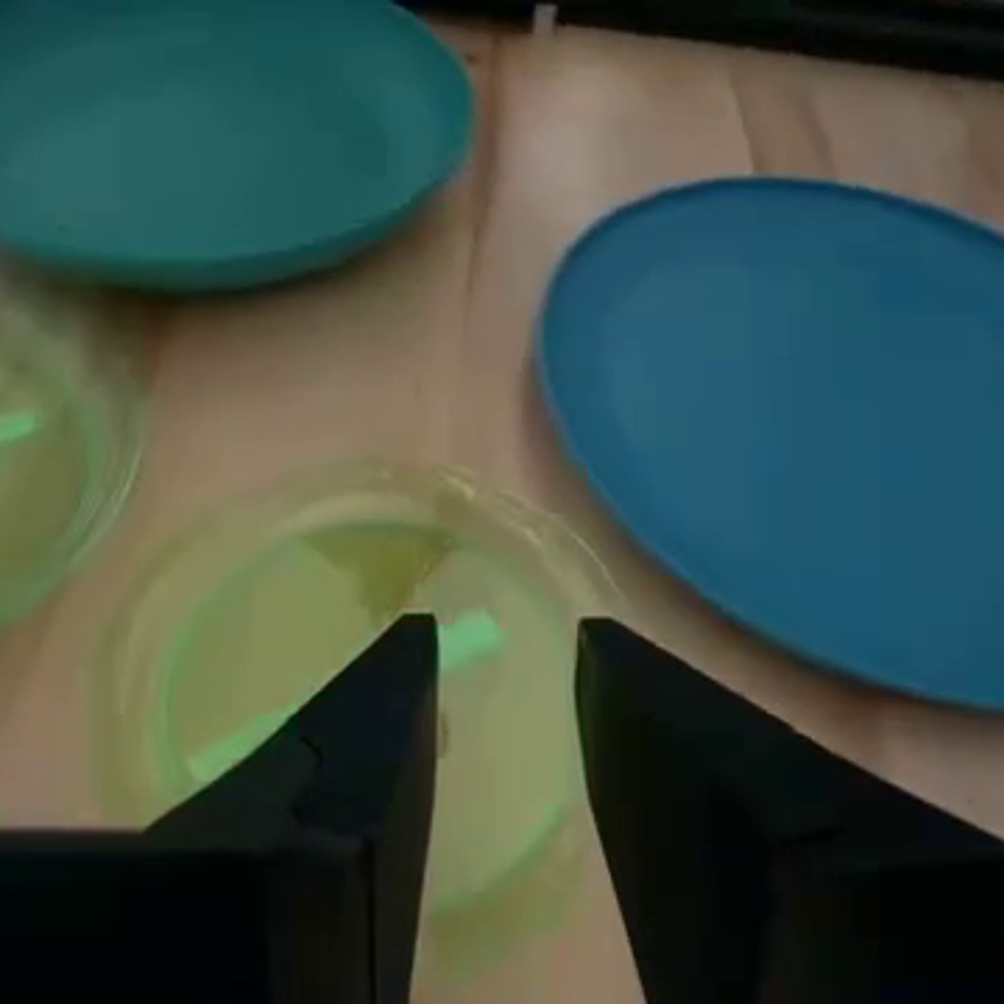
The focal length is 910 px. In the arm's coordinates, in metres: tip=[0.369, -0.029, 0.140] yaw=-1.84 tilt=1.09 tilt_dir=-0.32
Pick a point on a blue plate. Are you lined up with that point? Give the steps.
Blue plate: at (893, 436)
Where the gripper would land, going straight down: (427, 1001)
Error right in the image ≈ 0.175 m
Error up in the image ≈ 0.193 m
Image right, in the arm's axes = (cos(yaw), sin(yaw)) = (cos(-1.84), sin(-1.84)) = (-0.266, -0.964)
Image up, in the arm's axes = (-sin(yaw), cos(yaw)) = (0.964, -0.266)
Move = error right × image right + error up × image up = 0.175 × (-0.266, -0.964) + 0.193 × (0.964, -0.266) = (0.140, -0.220) m
Target = tip + move = (0.369, -0.029) + (0.140, -0.220) = (0.509, -0.249) m
Distance to move = √(0.140² + (-0.220)²) = 0.261 m
Lined up (within 0.02 m)? 0.261 ≥ 0.02, so no
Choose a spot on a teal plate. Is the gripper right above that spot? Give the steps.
Teal plate: at (182, 143)
Where the gripper would land, going straight down: (427, 1001)
Error right in the image ≈ -0.124 m
Error up in the image ≈ 0.366 m
Image right, in the arm's axes = (cos(yaw), sin(yaw)) = (cos(-1.84), sin(-1.84)) = (-0.266, -0.964)
Image up, in the arm's axes = (-sin(yaw), cos(yaw)) = (0.964, -0.266)
Move = error right × image right + error up × image up = -0.124 × (-0.266, -0.964) + 0.366 × (0.964, -0.266) = (0.386, 0.022) m
Target = tip + move = (0.369, -0.029) + (0.386, 0.022) = (0.755, -0.007) m
Distance to move = √(0.386² + 0.022²) = 0.387 m
Lined up (within 0.02 m)? 0.387 ≥ 0.02, so no
